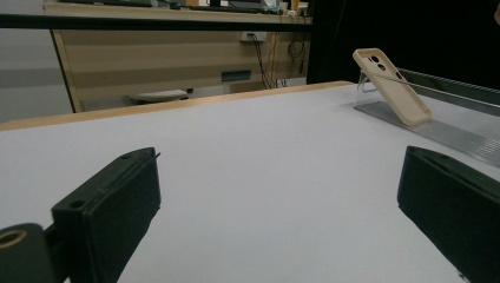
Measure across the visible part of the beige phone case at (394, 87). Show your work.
Real size ≈ 17.2 cm
Opposite edges: (364, 49), (421, 122)
Size in the image = √((421 - 364)² + (122 - 49)²) = 93 px
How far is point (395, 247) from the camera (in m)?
0.20
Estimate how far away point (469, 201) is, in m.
0.07
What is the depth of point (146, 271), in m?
0.17
